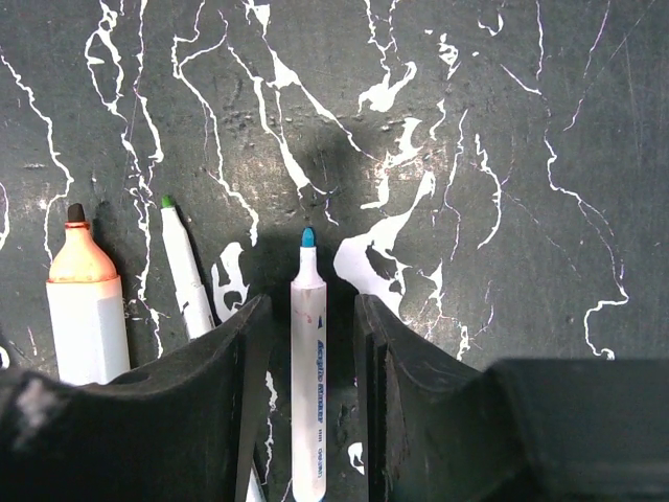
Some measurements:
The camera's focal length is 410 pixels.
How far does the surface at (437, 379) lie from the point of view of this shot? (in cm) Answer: 7.1
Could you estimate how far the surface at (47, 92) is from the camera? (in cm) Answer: 13.9
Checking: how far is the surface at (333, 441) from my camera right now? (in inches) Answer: 6.5
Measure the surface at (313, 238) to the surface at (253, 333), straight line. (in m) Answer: 0.044
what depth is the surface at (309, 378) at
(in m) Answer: 0.148
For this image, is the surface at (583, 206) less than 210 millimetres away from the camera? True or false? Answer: true
